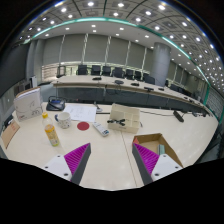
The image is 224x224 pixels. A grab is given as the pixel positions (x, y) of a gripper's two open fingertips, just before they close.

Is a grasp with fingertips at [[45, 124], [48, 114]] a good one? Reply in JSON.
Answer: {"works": true}

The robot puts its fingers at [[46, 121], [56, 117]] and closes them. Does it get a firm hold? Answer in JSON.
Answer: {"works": false, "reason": "slips"}

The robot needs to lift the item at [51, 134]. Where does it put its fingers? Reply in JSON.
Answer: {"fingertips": [[41, 122], [51, 117]]}

